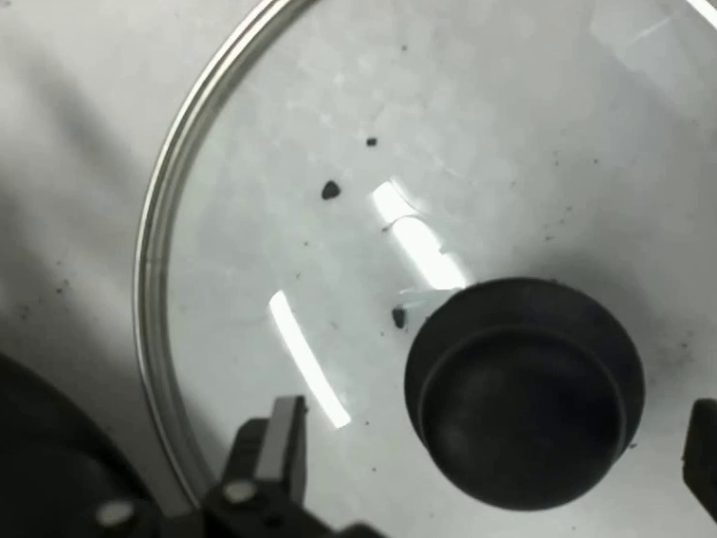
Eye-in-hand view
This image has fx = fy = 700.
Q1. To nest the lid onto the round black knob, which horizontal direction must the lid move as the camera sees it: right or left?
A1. Left.

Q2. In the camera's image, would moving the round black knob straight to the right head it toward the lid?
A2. Yes.

